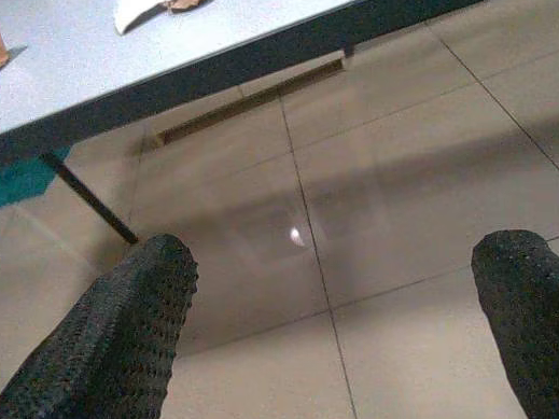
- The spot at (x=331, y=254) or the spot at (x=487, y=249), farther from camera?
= spot at (x=331, y=254)
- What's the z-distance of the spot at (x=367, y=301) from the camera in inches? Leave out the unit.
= 34.7
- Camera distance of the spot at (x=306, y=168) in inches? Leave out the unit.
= 46.7
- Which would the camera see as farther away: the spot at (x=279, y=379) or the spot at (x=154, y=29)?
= spot at (x=279, y=379)
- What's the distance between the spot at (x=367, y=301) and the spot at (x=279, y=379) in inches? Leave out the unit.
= 9.2
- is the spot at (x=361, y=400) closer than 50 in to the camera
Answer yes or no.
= Yes
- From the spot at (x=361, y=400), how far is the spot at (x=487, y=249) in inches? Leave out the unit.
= 30.1
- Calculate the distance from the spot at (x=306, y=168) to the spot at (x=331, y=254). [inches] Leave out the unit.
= 11.6
